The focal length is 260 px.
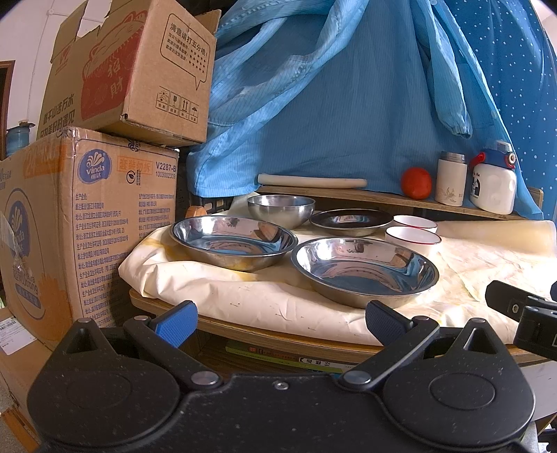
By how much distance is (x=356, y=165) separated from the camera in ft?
1.827

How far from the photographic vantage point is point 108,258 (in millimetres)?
250

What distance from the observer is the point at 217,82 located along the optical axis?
1.183 ft

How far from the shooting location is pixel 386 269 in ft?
0.983

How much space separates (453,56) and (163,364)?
633mm

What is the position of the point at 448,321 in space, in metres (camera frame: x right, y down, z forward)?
(0.145, 0.071, 0.184)

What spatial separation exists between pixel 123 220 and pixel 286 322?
0.225 metres

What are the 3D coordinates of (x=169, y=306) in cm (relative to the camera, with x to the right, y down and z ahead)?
(-10.6, 6.3, 22.4)

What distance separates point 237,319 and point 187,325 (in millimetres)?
95

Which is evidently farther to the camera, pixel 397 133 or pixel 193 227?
pixel 397 133

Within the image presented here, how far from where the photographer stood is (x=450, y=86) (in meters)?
0.356

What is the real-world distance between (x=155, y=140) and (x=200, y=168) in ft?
0.369

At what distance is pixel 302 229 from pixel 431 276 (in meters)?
0.272

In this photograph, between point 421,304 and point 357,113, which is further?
point 357,113

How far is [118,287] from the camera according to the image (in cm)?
26.6

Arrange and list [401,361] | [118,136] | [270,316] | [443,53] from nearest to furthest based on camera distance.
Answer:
[401,361]
[270,316]
[118,136]
[443,53]

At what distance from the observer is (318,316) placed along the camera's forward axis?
202mm

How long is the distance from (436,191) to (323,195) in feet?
0.810

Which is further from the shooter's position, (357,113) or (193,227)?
(357,113)

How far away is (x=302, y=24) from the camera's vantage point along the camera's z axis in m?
0.366

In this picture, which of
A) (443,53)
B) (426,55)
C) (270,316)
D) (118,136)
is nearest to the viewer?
(270,316)

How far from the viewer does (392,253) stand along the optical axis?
313 millimetres

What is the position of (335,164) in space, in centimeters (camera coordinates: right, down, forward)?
(12.1, -16.8, 56.2)
